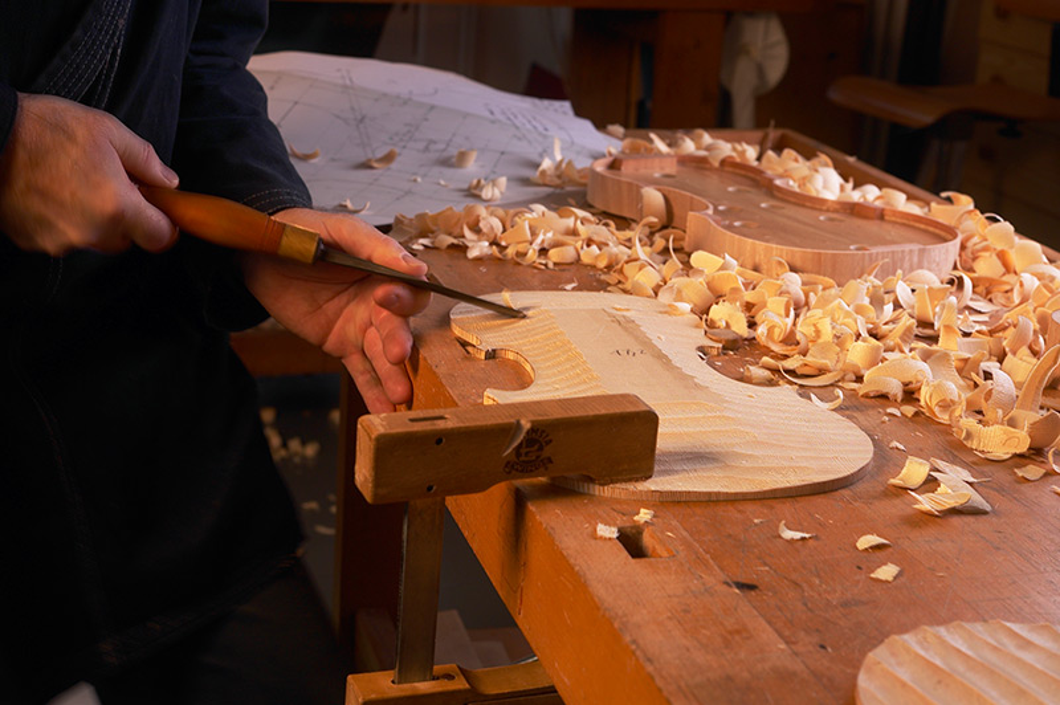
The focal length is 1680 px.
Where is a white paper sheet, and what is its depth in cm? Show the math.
Pixel: (415, 131)
Edges: (269, 110), (600, 155)
Size in pixels = √((600 − 269)² + (155 − 110)²) = 334 px
Actual size ≈ 36.6 cm
Depth = focal length × actual size / size in pixels = 1680 × 36.6 / 334 = 184.1 cm
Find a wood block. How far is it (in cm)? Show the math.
Pixel: (504, 445)
Edges: (358, 459), (655, 430)
Size in pixels = √((655 − 358)² + (459 − 430)²) = 298 px
Actual size ≈ 17.0 cm
Depth = focal length × actual size / size in pixels = 1680 × 17.0 / 298 = 95.8 cm
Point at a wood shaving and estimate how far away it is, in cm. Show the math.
Pixel: (940, 501)
Edges: (913, 505), (970, 498)
Size in pixels = √((970 − 913)² + (505 − 498)²) = 57 px
Actual size ≈ 3.4 cm
Depth = focal length × actual size / size in pixels = 1680 × 3.4 / 57 = 100.2 cm
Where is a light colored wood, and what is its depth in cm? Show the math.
Pixel: (681, 395)
Edges: (455, 308), (856, 479)
Size in pixels = √((856 − 455)² + (479 − 308)²) = 436 px
Actual size ≈ 28.6 cm
Depth = focal length × actual size / size in pixels = 1680 × 28.6 / 436 = 110.2 cm
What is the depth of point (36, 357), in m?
1.293
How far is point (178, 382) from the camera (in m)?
1.387
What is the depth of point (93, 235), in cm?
109.6
